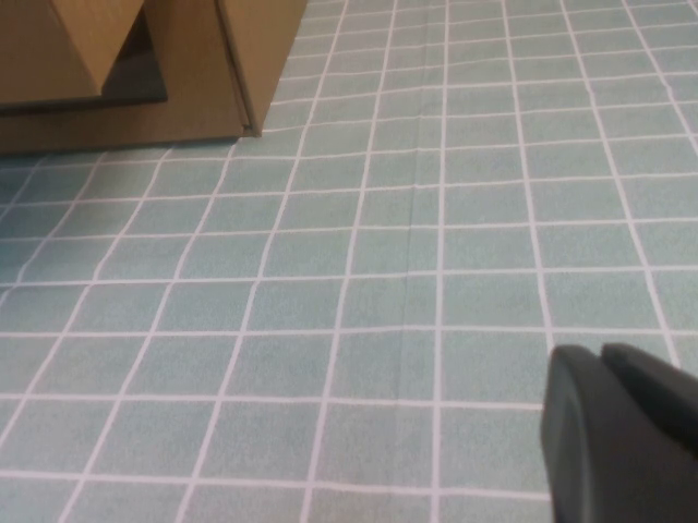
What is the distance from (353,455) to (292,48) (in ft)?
1.298

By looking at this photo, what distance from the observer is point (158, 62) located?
0.417m

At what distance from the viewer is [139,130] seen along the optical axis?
453mm

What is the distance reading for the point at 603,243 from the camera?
0.322 metres

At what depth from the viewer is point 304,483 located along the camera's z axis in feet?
0.820

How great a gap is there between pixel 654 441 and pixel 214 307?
0.281 metres

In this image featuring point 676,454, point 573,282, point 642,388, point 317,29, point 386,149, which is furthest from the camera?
point 317,29

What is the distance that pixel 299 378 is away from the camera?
288mm

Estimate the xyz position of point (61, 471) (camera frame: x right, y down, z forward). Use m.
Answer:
(-0.114, 0.083, 0.272)

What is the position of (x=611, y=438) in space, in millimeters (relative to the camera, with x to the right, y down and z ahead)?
(27, 17, 67)

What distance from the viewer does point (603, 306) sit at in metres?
0.292

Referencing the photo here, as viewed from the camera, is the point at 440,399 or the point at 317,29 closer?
the point at 440,399

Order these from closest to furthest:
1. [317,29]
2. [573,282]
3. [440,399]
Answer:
[440,399]
[573,282]
[317,29]

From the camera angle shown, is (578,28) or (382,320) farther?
(578,28)

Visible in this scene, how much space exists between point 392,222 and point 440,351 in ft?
0.315

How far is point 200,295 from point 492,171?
17.9 cm

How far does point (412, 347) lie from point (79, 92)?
17.4 cm

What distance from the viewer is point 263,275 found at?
34.4 cm

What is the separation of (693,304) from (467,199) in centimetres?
12.5

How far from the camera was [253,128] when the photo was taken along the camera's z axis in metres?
0.446

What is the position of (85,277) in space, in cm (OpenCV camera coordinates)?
(-14.1, 0.5, 36.6)

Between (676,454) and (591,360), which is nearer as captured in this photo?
(676,454)

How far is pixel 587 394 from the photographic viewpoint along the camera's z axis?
8.5 cm
